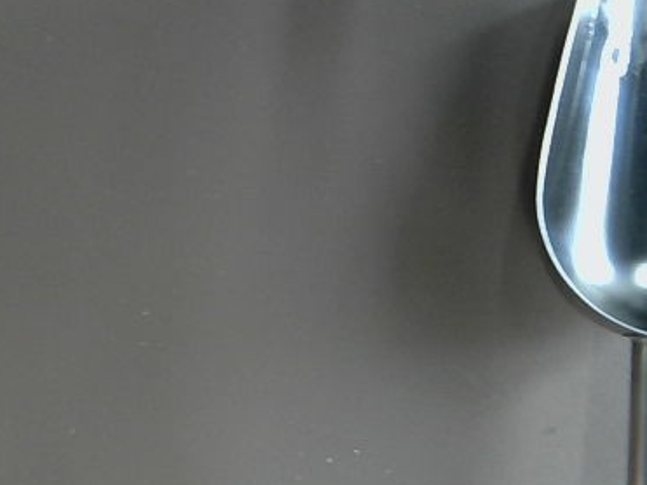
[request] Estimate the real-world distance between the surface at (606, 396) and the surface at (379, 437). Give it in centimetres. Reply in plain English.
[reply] Going straight from the surface at (606, 396) to the surface at (379, 437) covers 9.3 centimetres.
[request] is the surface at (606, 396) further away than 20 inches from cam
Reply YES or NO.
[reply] NO.
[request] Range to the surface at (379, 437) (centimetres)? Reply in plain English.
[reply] Relative to the camera, the surface at (379, 437) sits at a depth of 32.2 centimetres.
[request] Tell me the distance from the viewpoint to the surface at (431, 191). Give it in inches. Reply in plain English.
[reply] From where the picture was taken, the surface at (431, 191) is about 12.7 inches away.
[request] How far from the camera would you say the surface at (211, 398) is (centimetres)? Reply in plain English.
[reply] From where the picture was taken, the surface at (211, 398) is about 31.8 centimetres away.
